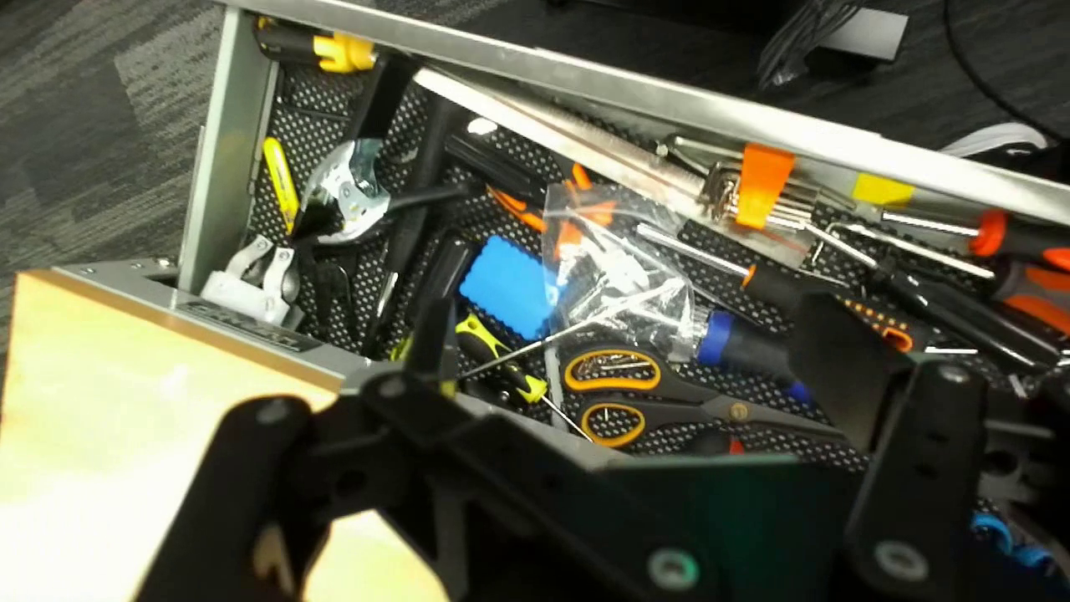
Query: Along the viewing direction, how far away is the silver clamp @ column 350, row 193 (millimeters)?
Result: It's 438 mm away.
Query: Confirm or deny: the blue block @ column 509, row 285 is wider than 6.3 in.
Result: no
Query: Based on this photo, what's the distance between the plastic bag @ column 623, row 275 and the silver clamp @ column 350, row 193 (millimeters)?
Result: That's roughly 202 mm.
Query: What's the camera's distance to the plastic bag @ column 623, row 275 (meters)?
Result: I'd say 0.408 m.
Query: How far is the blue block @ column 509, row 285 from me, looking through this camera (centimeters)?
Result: Estimated at 42.8 cm.
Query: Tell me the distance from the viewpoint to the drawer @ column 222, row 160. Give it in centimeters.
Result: Close to 46.4 cm.
